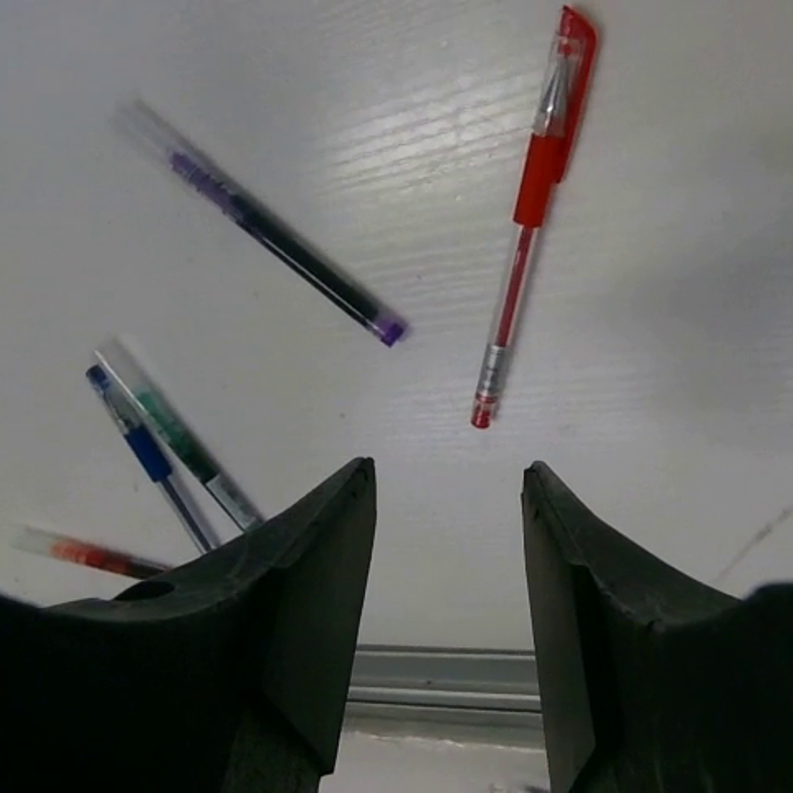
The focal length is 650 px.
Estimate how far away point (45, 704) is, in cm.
4.2
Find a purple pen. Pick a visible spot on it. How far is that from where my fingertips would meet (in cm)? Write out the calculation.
Where the fingertips would meet: pixel (446, 475), depth: about 14.9 cm
Purple pen: pixel (139, 123), depth: about 25.5 cm
Ahead = object depth - fingertip depth = 25.5 - 14.9 = 10.6 cm
Right of the fingertips: about -12.6 cm
Down from the fingertips: about -12.6 cm
Total distance = sqrt(ahead^2 + right^2 + down^2) = sqrt(10.6^2 + (-12.6)^2 + (-12.6)^2) = 20.7 cm
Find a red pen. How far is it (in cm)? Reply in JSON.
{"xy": [574, 50], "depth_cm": 19.7}
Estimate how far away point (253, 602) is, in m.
0.073
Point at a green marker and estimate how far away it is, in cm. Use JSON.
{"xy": [118, 362], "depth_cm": 31.4}
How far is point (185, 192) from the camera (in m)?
0.262
